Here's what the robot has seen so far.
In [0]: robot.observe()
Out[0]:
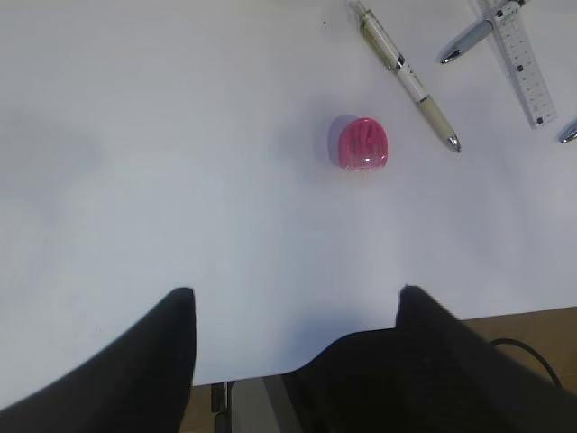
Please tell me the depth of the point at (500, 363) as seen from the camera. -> Roughly 81 millimeters from the viewpoint.
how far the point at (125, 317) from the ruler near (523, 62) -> Somewhere around 389 millimeters.
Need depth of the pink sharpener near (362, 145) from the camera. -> It's roughly 347 millimeters from the lens.
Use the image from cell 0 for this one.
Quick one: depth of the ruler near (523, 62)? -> About 391 millimeters from the camera.
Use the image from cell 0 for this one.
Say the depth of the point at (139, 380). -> 80 millimeters.
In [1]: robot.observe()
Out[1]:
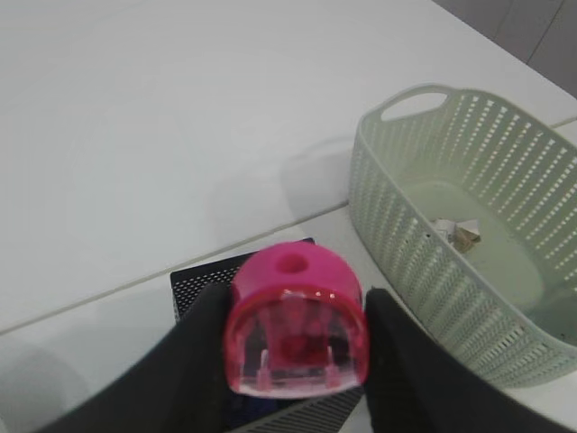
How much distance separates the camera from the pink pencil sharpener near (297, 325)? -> The pink pencil sharpener near (297, 325) sits about 105 millimeters away.
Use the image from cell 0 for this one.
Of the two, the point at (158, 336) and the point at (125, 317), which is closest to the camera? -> Going with the point at (158, 336).
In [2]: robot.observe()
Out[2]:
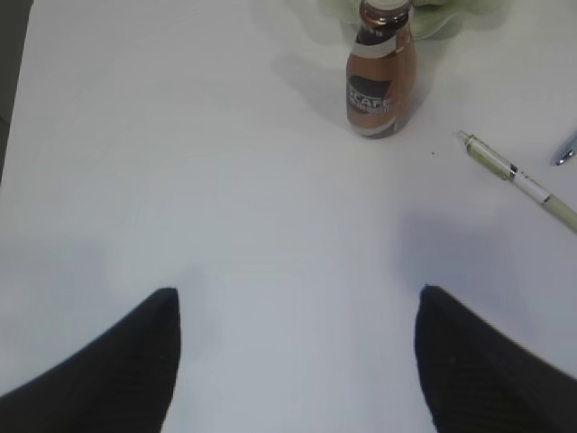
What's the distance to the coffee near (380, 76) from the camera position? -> Its depth is about 350 millimeters.
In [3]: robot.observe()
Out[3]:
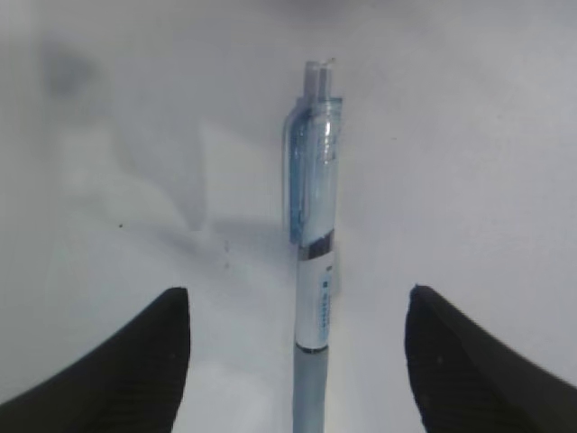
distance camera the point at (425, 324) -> Roughly 103 millimeters.
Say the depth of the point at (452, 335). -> It's 91 millimeters away.
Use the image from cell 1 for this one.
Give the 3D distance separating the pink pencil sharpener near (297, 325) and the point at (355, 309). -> About 14 millimeters apart.
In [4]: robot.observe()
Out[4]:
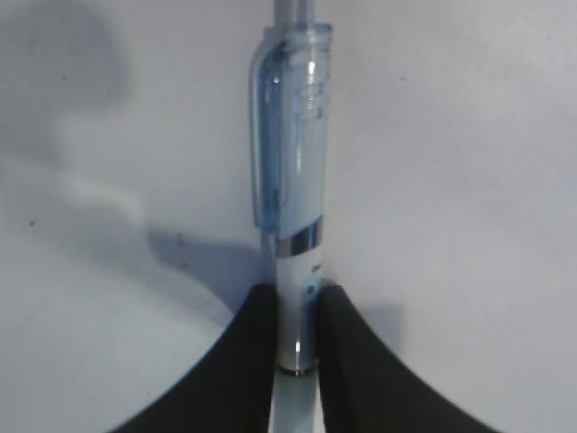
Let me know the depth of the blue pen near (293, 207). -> About 102 millimeters from the camera.
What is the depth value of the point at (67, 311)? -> Estimated at 118 millimeters.
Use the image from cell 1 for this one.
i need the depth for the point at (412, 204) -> 267 millimeters from the camera.
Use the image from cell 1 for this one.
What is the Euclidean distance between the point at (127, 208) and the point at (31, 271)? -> It comes to 81 millimeters.
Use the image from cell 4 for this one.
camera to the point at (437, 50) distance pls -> Around 101 millimeters.
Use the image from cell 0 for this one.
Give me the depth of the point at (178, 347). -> The depth is 102 millimeters.
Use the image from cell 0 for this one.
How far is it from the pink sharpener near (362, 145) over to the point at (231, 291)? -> It comes to 152 millimeters.
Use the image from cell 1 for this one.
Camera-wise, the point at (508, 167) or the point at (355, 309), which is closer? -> That's the point at (355, 309).
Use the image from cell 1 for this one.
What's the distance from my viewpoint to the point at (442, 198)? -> 405 millimeters or so.
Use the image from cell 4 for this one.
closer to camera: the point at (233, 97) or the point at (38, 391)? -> The point at (233, 97), by the look of it.
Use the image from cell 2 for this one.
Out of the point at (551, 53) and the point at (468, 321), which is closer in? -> The point at (468, 321) is closest.
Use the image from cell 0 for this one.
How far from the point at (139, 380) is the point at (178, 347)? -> They're about 23 millimeters apart.
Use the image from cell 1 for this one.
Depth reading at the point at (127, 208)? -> Approximately 357 millimeters.
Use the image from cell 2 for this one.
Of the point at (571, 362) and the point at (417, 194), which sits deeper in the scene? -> My answer is the point at (417, 194).
